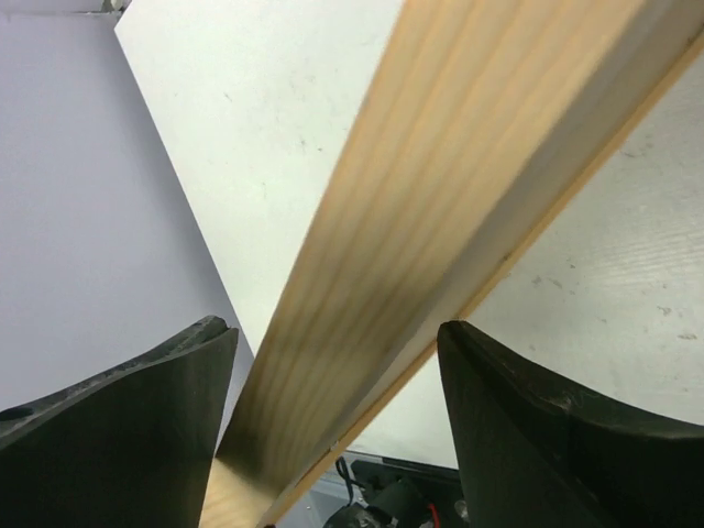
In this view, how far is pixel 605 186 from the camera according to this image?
35.3 centimetres

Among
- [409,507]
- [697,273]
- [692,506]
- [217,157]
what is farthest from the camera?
[217,157]

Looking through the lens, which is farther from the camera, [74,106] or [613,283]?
[74,106]

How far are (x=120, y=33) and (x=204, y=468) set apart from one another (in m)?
0.772

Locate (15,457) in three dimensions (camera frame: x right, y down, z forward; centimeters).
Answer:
(-3.6, 2.1, 5.0)

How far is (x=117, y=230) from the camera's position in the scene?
708mm

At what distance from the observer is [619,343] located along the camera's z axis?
1.269 feet

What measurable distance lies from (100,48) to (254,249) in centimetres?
40.6

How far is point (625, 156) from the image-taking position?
337 millimetres

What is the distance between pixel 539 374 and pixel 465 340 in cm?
2.6

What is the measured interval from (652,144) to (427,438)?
1.323 ft

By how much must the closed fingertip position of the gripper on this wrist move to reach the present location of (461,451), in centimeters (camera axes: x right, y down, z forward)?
(3.4, 2.9, -2.9)

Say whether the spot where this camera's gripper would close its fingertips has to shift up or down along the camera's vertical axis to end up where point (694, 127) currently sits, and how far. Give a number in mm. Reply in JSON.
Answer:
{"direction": "up", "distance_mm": 106}

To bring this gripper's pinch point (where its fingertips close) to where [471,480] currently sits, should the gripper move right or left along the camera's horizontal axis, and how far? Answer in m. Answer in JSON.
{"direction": "right", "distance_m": 0.034}

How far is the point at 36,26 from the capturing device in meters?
0.666

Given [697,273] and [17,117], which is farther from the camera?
[17,117]

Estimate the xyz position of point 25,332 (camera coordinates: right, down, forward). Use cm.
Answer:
(-42.6, 9.0, 60.9)

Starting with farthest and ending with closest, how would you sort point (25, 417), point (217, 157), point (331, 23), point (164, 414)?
point (217, 157)
point (331, 23)
point (164, 414)
point (25, 417)

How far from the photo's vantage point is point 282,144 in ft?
1.836

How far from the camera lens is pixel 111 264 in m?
0.696

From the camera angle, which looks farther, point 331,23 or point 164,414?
point 331,23

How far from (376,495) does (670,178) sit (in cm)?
49.0

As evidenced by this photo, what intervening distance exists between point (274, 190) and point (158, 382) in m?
0.524

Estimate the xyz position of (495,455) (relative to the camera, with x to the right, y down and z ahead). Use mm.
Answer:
(28, 38, 95)

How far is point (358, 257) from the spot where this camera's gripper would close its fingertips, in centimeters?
5.1

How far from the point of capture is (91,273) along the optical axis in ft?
2.215

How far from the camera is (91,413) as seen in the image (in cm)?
7.4
